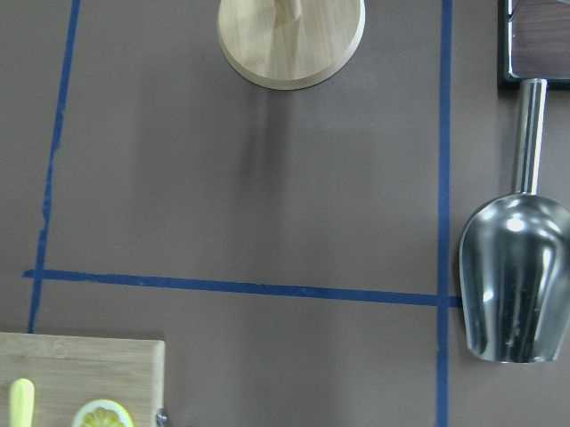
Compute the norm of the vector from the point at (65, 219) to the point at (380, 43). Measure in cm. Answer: About 37.2 cm.
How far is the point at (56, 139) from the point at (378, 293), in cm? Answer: About 37.4 cm.
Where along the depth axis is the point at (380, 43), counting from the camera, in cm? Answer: About 41.5 cm.
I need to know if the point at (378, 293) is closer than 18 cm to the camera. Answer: No.
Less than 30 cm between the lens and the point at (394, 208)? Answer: No.
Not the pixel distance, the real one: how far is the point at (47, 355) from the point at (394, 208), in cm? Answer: About 36.4 cm.
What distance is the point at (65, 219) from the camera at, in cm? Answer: About 43.2 cm.
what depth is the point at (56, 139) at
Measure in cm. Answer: About 44.5 cm.
